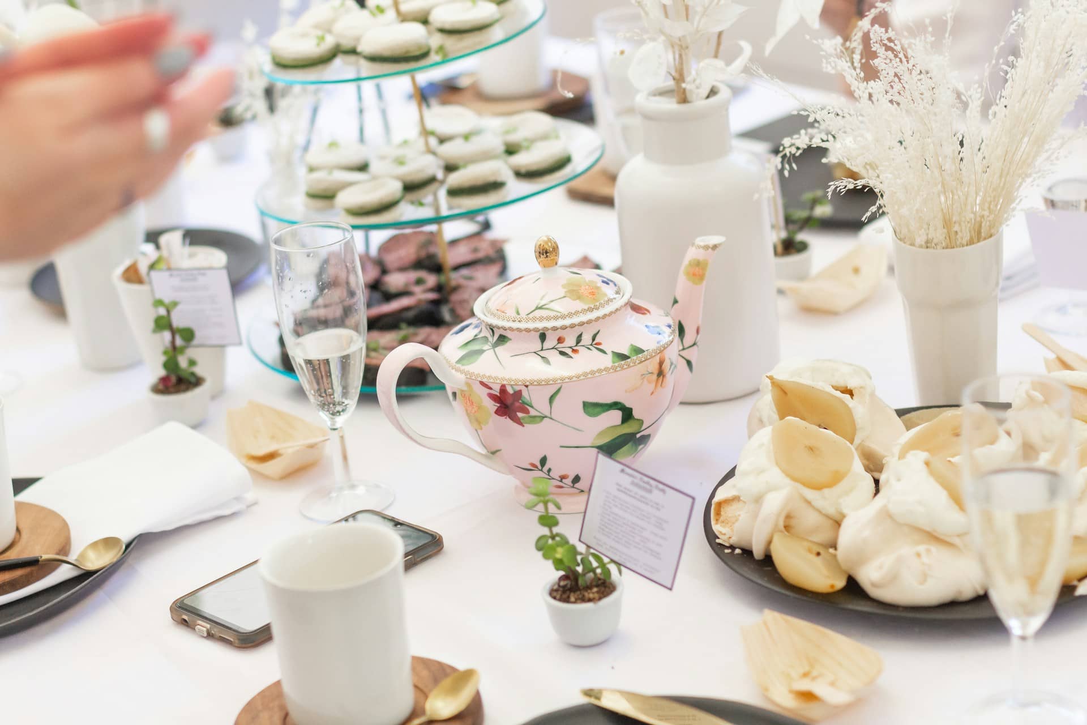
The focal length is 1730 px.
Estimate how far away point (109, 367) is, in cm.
143.1
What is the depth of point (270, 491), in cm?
120.7
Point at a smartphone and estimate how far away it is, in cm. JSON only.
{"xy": [245, 591], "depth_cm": 106.0}
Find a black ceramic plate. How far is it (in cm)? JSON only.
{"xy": [215, 238], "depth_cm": 161.7}
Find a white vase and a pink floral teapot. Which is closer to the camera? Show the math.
White vase: at (689, 211), depth ≈ 120.6 cm
Pink floral teapot: at (563, 367), depth ≈ 107.1 cm
Compare the depths: 107.1 < 120.6
Closer to the camera: pink floral teapot
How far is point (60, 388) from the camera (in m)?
1.41
